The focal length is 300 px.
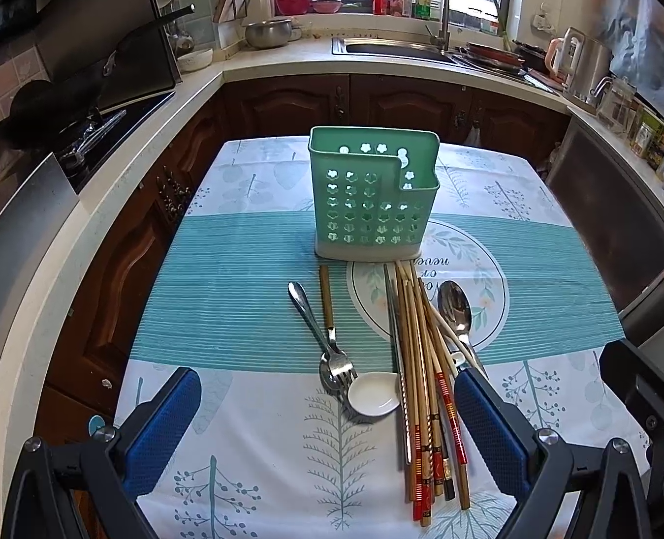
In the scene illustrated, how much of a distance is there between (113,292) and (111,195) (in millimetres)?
139

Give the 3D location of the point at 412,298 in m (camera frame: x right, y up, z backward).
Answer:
(0.083, -0.029, -0.302)

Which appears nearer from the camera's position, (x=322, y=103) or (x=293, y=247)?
(x=293, y=247)

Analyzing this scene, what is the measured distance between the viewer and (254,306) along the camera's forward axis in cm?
31.9

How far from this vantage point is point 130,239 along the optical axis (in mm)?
393

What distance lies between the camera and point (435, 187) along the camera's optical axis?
11.76 inches

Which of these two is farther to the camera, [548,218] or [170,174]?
[170,174]

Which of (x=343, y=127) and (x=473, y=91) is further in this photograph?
(x=473, y=91)

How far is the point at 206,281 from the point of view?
13.36 inches

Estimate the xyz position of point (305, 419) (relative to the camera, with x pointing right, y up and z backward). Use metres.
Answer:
(-0.023, -0.133, -0.245)

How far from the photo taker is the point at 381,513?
0.622 feet

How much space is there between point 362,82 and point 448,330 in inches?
28.03

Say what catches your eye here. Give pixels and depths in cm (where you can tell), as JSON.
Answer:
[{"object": "green perforated utensil holder", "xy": [374, 198], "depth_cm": 28.6}, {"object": "wok", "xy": [46, 114]}, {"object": "metal spoon", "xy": [457, 309], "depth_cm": 29.8}, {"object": "kettle", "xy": [583, 68]}, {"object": "sink", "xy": [395, 48], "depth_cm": 88.8}, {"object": "white ceramic spoon", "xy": [373, 395], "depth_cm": 25.7}]

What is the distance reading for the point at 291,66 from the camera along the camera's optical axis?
2.199ft

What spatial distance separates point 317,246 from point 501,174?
1.330 feet

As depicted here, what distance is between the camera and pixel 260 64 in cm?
66.9

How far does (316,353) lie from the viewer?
0.936 feet

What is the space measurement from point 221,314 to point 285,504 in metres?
0.206
